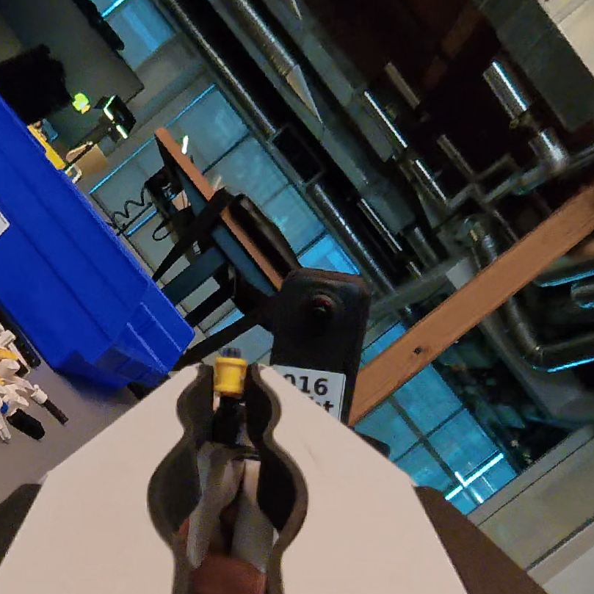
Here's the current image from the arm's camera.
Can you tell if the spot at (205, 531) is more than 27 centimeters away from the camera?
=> no
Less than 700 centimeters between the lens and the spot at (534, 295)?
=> yes
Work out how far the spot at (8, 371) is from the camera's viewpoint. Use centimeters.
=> approximately 31.8 centimeters
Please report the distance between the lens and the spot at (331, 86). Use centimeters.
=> approximately 519.5 centimeters
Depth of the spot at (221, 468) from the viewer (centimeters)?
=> approximately 20.9 centimeters
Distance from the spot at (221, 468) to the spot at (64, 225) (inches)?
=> approximately 12.5 inches
